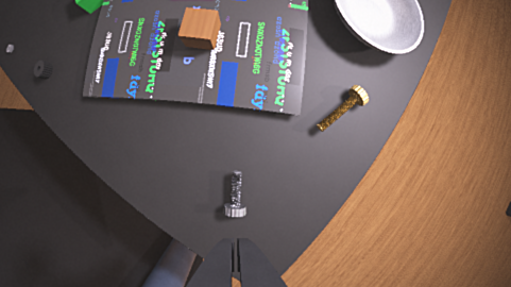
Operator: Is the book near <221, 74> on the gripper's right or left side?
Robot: Left
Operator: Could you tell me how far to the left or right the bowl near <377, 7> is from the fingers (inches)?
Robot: 7.2 inches right
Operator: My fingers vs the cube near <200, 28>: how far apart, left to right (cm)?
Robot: 3.2 centimetres left
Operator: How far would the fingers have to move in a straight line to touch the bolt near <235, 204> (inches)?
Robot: 3.3 inches
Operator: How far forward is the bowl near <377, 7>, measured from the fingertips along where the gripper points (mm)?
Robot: 93 millimetres
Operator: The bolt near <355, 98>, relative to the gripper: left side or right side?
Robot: Right
